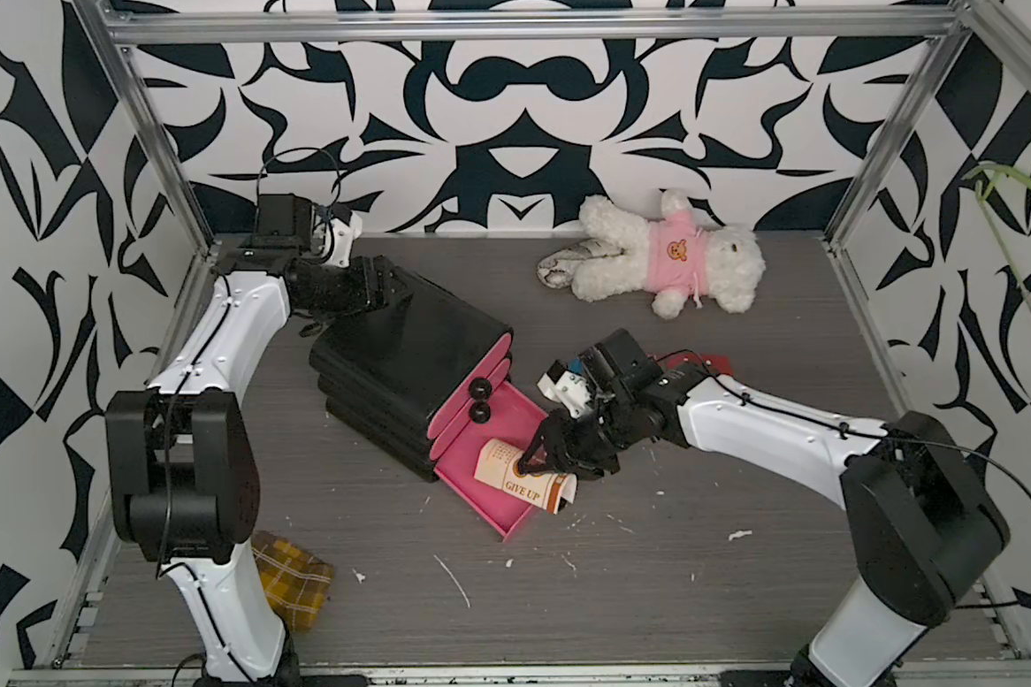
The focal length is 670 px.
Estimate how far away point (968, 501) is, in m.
0.49
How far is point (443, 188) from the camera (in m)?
1.20
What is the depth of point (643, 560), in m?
0.86
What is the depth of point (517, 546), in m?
0.87
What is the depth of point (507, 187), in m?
1.18
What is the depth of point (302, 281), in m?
0.71
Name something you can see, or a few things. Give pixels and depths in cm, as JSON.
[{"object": "white teddy bear pink shirt", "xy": [672, 258], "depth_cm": 108.8}, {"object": "aluminium frame back crossbar", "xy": [262, 22], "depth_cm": 94.5}]
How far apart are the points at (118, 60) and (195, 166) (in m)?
0.21
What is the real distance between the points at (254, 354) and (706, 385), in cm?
42.4
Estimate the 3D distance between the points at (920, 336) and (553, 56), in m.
0.71
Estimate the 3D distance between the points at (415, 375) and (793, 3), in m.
0.74
